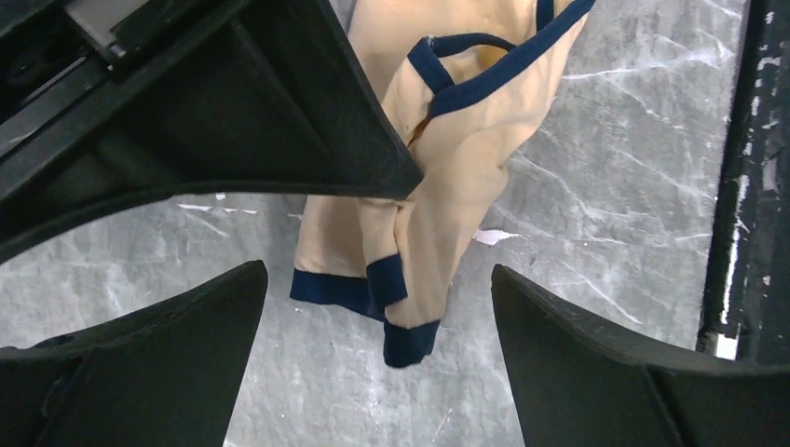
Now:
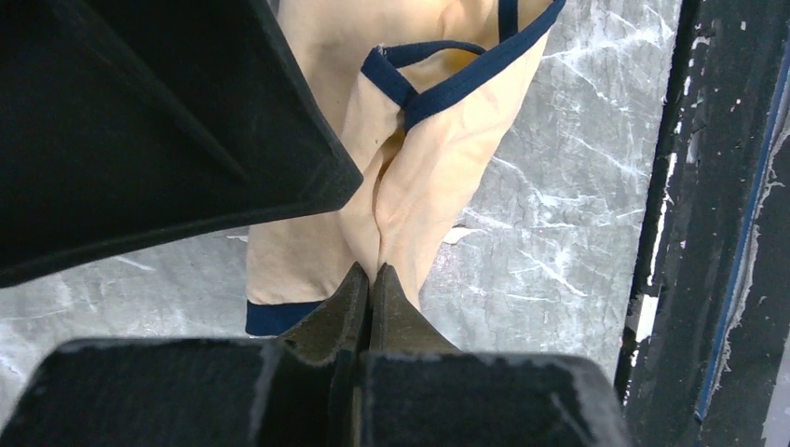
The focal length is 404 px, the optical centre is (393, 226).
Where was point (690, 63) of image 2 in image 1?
[757, 84]
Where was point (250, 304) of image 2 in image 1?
[295, 271]
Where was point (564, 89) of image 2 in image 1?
[609, 105]
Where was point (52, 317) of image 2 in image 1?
[149, 264]
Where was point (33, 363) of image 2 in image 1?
[130, 301]
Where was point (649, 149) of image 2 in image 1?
[712, 169]
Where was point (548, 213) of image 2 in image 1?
[593, 226]
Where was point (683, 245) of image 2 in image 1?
[766, 281]
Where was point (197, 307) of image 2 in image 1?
hidden
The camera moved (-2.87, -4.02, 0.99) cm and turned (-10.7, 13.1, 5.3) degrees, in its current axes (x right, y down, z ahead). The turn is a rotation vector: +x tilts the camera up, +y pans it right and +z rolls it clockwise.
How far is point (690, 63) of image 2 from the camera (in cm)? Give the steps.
Match in image 1: (757, 84)
Lens distortion: small
With the camera's turn undone = (757, 84) rotated by (10.7, -13.1, -5.3) degrees = (623, -5)
Shift in y = -5 − 63 = -68 px
Pixels from centre = -5 − 226 = -231 px
Depth = (focal length × move down − pixels from centre × move ahead) / shift = (404 × (-4.02) − (-231) × 0.99) / (-68) = (-1624.08 − (-228.69)) / (-68) = -1395.39 / (-68) = 20.5 cm
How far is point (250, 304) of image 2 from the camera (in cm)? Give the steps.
Match in image 1: (295, 271)
Lens distortion: small
With the camera's turn undone = (295, 271) rotated by (10.7, -13.1, -5.3) degrees = (192, 210)
Shift in y = 210 − 304 = -94 px
Pixels from centre = 210 − 226 = -16 px
Depth = (focal length × move down − pixels from centre × move ahead) / shift = (404 × (-4.02) − (-16) × 0.99) / (-94) = (-1624.08 − (-15.84)) / (-94) = -1608.24 / (-94) = 17.1 cm
